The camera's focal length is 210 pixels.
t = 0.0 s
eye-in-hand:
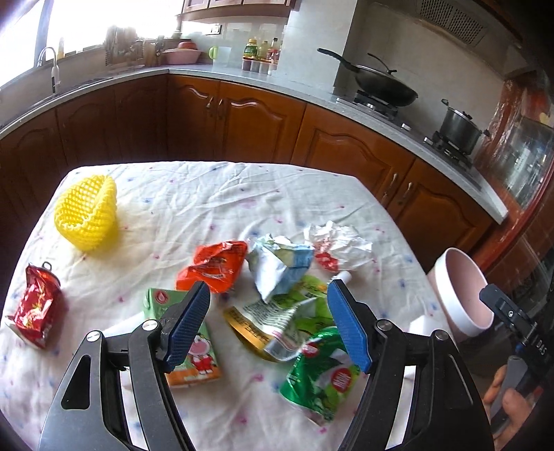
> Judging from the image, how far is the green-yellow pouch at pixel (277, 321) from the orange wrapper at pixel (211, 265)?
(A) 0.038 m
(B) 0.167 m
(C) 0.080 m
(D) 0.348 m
(C)
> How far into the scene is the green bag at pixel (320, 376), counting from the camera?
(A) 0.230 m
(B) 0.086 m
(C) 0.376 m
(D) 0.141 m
(D)
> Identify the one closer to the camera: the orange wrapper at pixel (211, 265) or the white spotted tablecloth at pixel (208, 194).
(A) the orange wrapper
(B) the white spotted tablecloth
(A)
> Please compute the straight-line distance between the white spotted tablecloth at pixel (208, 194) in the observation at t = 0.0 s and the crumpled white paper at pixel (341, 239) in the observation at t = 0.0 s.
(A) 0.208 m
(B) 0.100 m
(A)
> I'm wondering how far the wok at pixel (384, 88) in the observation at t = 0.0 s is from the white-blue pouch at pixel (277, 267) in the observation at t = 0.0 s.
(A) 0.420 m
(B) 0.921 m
(B)
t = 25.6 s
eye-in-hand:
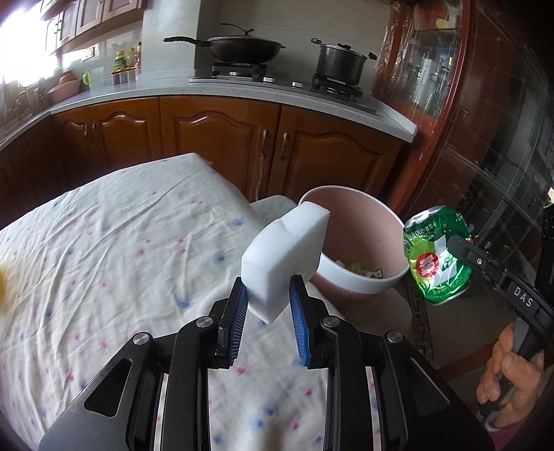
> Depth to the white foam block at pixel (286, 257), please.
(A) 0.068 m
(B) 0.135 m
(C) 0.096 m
(C)
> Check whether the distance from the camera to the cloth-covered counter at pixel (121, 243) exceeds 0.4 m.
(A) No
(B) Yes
(A)
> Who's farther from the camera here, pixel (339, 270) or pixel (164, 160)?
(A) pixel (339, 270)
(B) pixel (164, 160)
(B)
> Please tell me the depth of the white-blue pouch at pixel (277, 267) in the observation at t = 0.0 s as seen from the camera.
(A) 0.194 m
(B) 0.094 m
(A)
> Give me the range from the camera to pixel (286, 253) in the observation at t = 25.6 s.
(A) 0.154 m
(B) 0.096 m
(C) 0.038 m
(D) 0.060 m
(B)
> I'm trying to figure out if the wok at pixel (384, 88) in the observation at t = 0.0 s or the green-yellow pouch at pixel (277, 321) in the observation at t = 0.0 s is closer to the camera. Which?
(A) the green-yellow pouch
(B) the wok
(A)
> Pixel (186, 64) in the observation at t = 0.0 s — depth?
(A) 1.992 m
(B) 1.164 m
(B)
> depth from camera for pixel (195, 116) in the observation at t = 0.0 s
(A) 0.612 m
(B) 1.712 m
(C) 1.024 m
(C)
